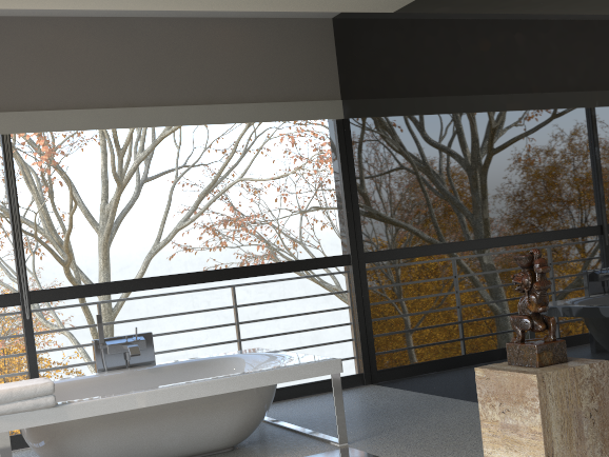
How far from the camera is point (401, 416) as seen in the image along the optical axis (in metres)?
6.06

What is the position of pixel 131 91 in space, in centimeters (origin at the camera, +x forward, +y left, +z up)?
(693, 127, 101)

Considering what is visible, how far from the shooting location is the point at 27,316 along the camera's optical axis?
21.4 feet

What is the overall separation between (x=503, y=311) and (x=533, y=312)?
2.95m

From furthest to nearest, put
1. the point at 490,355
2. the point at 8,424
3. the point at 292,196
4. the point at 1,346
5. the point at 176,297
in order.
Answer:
the point at 1,346 → the point at 292,196 → the point at 176,297 → the point at 490,355 → the point at 8,424

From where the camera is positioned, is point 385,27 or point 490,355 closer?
point 490,355

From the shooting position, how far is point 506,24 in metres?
5.62

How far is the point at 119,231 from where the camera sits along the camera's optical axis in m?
8.45

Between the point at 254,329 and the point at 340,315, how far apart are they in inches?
42.0

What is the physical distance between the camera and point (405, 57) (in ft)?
22.0

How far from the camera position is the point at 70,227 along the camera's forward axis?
1730 centimetres

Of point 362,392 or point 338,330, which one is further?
point 338,330

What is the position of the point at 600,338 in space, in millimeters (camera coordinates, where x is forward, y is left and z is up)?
(5099, -1629, -607)

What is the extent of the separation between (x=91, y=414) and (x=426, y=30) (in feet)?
11.2

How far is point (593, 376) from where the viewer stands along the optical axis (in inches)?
114

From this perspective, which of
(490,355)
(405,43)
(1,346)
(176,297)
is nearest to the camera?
(490,355)

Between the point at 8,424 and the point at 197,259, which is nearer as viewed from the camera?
the point at 8,424

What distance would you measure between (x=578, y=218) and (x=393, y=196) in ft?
6.67

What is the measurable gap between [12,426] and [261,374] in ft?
4.42

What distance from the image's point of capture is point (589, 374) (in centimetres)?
289

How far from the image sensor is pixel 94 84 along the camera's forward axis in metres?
6.82

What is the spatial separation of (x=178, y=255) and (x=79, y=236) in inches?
36.7

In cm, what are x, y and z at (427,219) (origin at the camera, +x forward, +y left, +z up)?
(661, -87, 6)
